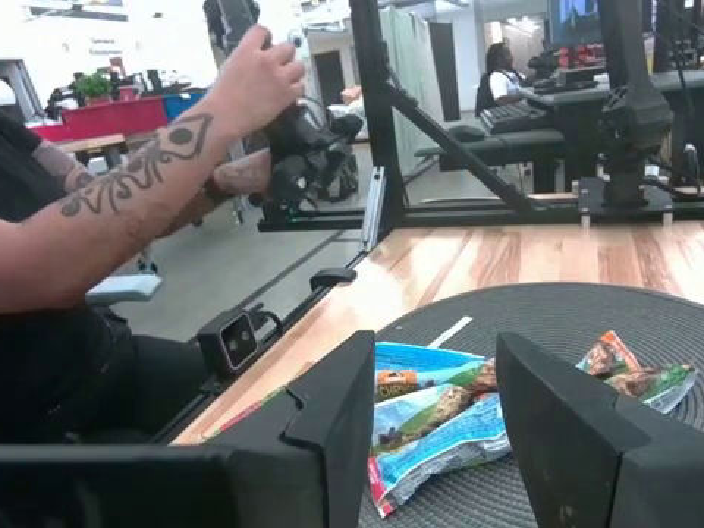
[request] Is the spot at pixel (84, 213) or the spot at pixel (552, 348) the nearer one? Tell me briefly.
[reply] I'd say the spot at pixel (552, 348).
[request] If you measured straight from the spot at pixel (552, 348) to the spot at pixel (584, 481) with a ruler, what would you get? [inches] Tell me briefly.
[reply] Around 14.3 in, point to point.
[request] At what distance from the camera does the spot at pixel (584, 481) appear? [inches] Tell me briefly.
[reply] Depth: 2.5 in.
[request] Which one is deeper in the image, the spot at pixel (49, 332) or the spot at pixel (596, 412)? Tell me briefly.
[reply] I think the spot at pixel (49, 332).
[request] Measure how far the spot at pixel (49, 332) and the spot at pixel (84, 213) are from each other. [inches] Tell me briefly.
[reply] I'd say 8.9 in.
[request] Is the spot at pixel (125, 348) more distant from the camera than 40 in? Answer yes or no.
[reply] No
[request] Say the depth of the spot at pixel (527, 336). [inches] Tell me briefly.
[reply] 16.5 in, roughly.
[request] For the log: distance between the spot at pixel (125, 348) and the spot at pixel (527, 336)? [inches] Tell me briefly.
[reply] approx 24.2 in
